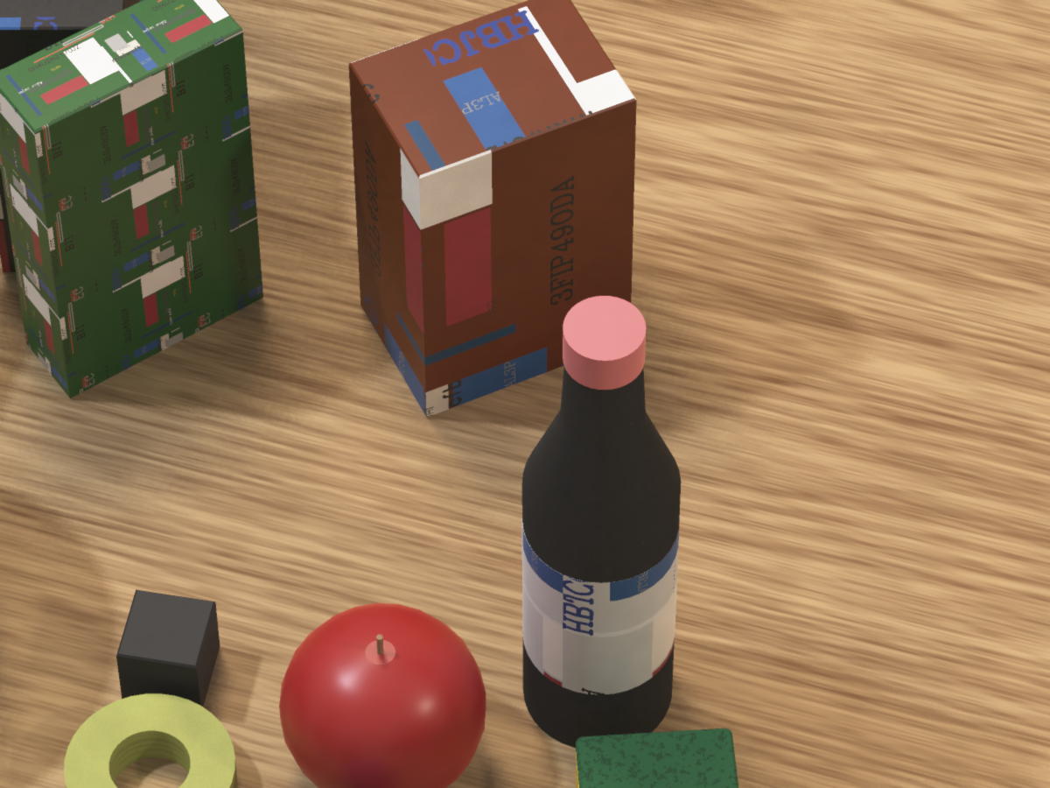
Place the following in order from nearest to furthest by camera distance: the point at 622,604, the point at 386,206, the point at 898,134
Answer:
the point at 622,604
the point at 386,206
the point at 898,134

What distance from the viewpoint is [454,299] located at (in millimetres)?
1824

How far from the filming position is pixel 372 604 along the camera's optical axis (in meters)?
1.74

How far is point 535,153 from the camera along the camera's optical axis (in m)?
1.78

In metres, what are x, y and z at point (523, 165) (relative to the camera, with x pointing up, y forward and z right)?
(0.091, 1.780, -0.001)

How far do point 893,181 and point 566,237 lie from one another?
0.645 ft

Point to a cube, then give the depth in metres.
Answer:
[168, 646], 1.767 metres

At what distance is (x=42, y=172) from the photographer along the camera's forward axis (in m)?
1.77

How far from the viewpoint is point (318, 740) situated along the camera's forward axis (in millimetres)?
1713

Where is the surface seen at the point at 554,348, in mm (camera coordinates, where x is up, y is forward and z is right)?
(19, 1881, 12)

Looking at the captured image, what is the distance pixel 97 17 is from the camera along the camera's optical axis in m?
1.81

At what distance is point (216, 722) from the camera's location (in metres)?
1.76

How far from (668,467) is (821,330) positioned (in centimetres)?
25.2

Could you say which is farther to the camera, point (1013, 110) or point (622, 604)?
point (1013, 110)

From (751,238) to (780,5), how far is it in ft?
0.45

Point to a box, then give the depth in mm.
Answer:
(129, 186), 1809 mm

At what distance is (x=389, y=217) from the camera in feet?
5.96

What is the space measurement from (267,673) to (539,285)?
19.7cm

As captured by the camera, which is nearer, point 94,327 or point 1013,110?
point 94,327
